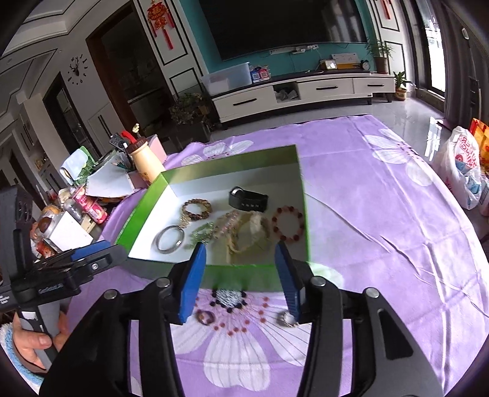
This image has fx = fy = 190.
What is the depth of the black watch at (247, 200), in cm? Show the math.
Physical span ~ 6.2 cm
Edges: (228, 195), (267, 206)
Apparent span = sqrt((267 - 228)**2 + (206 - 195)**2) = 41 px
Depth = focal length * physical span / apparent span = 190 * 6.2 / 41 = 28.7 cm
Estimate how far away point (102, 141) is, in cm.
232.0
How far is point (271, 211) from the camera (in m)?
0.293
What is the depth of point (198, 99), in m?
1.745
